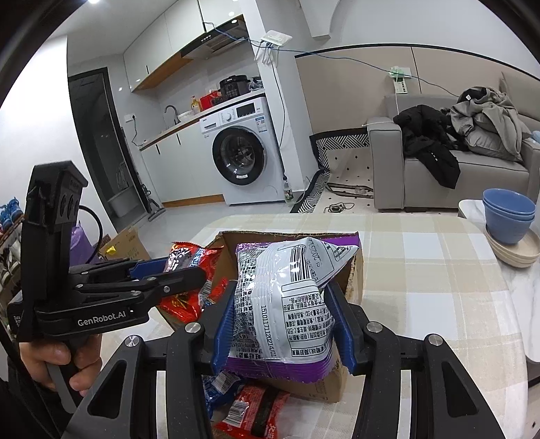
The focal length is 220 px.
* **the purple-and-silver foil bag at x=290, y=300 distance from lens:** 9 centimeters
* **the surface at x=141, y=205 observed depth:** 300 centimeters
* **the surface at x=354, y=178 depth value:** 186 centimeters
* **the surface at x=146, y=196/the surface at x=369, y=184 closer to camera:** the surface at x=369, y=184
